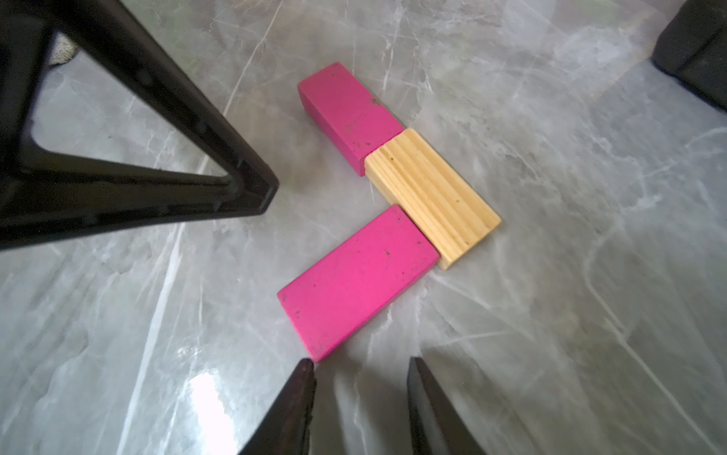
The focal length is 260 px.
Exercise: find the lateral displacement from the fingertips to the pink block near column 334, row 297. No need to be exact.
left: 1 centimetre
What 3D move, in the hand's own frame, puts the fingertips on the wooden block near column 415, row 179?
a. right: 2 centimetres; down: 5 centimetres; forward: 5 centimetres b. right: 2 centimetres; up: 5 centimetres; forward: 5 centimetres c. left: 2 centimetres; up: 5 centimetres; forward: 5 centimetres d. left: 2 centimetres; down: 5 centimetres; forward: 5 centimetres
b
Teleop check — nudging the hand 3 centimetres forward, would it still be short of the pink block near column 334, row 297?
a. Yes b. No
b
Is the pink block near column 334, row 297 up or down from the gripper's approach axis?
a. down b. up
b
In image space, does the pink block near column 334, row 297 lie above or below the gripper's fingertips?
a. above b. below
a
